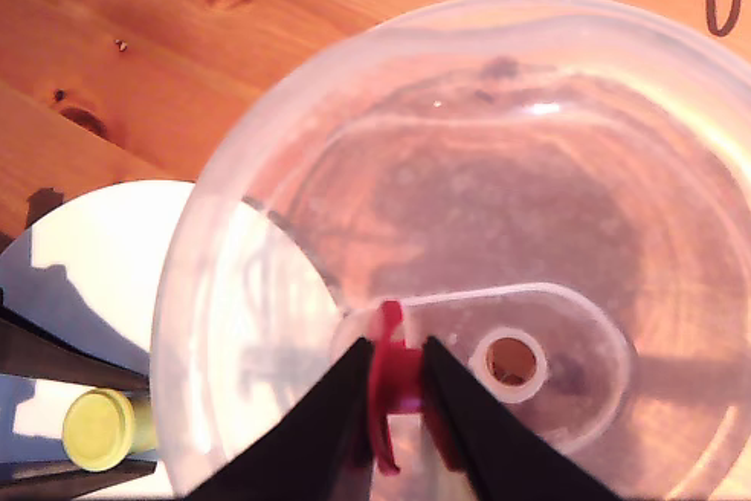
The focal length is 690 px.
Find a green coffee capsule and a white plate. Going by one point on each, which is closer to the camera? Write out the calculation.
Green coffee capsule: at (99, 428), depth ≈ 26.6 cm
White plate: at (99, 265), depth ≈ 31.8 cm
Comparison: 26.6 < 31.8
Closer: green coffee capsule
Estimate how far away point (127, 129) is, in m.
0.343
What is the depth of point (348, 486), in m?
0.096
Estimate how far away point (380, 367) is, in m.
0.116
